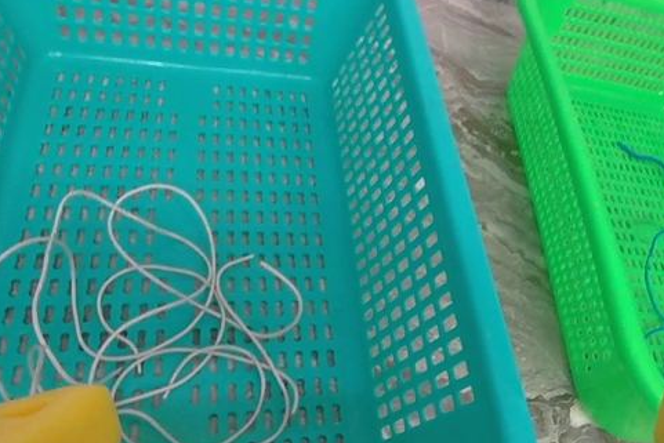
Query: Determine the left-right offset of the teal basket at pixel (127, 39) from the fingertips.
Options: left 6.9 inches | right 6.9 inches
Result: left 6.9 inches
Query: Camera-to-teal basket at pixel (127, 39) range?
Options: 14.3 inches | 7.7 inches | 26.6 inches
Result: 14.3 inches
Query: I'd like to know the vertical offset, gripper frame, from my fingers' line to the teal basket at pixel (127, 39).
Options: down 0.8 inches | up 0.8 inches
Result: up 0.8 inches
